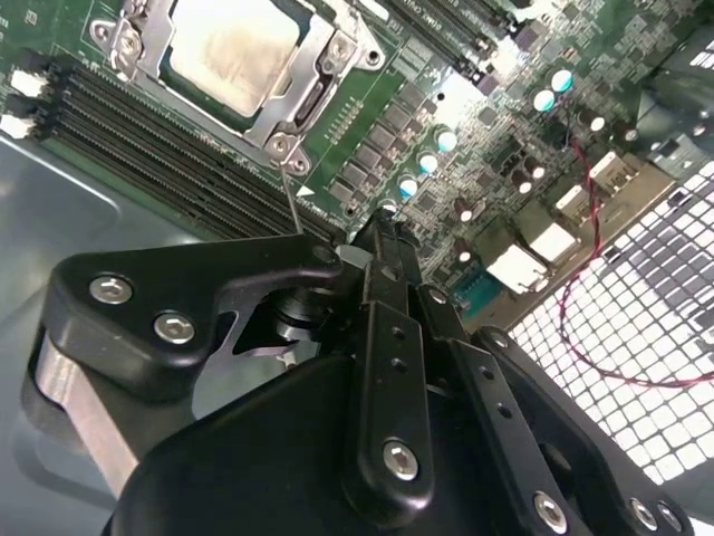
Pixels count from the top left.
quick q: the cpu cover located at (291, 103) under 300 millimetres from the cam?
Yes
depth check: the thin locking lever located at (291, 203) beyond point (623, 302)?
Yes
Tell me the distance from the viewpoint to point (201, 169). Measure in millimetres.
The distance from the camera to point (201, 169) is 203 millimetres.
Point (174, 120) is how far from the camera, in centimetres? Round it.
The range from the camera to point (174, 120) is 19 centimetres.
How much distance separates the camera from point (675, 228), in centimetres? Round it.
Point (675, 228) sits 16 centimetres from the camera.
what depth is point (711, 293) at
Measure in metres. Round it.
Along the camera's viewing axis, point (711, 293) is 0.13 metres out.
